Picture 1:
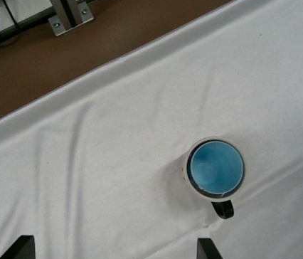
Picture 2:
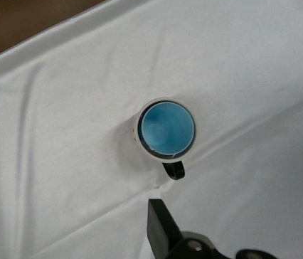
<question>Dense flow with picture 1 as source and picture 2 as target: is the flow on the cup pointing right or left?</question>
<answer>left</answer>
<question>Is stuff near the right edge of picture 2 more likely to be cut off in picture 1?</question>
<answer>yes</answer>
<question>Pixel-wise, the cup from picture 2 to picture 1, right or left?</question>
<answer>right</answer>
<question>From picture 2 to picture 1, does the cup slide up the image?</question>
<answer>no</answer>
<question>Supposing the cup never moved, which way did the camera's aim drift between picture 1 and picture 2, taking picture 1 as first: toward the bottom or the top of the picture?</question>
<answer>the bottom</answer>
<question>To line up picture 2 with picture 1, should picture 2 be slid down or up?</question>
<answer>down</answer>
